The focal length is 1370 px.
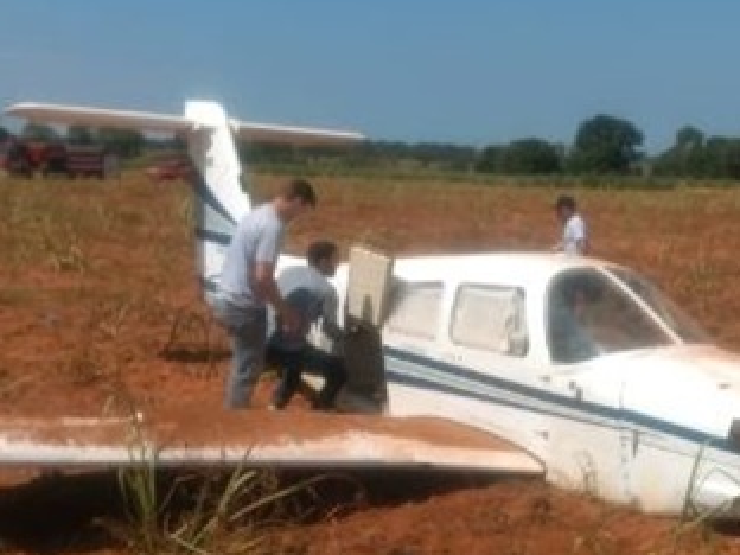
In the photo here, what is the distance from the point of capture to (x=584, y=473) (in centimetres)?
763

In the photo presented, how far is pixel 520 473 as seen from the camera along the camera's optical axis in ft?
25.6

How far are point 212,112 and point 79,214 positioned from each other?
1600 centimetres

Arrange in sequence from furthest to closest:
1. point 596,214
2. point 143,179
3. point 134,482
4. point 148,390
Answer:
point 143,179, point 596,214, point 148,390, point 134,482

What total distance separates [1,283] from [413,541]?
1144 cm

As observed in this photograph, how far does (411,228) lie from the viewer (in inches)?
1196

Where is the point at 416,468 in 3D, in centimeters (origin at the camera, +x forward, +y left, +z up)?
(756, -26, -106)

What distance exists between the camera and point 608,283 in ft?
26.8

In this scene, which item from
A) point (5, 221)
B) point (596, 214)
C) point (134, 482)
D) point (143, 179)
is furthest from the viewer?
point (143, 179)

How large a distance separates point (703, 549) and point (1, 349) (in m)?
8.41

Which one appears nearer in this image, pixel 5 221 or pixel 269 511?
pixel 269 511

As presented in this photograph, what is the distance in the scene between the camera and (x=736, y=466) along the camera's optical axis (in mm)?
6776

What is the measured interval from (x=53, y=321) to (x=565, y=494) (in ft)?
27.4

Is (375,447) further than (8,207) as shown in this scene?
No

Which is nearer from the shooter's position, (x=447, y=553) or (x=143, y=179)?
(x=447, y=553)

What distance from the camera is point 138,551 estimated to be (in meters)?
6.56

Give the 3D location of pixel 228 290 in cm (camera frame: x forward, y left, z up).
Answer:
(945, 95, -9)

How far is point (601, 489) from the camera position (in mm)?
7548

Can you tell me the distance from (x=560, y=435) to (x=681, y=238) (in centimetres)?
2302

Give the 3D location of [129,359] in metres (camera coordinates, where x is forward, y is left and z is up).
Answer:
(13.01, 2.22, -0.77)

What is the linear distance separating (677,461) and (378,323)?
2.88m

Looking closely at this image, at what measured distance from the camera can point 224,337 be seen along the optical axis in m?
14.2

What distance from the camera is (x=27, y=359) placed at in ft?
42.3
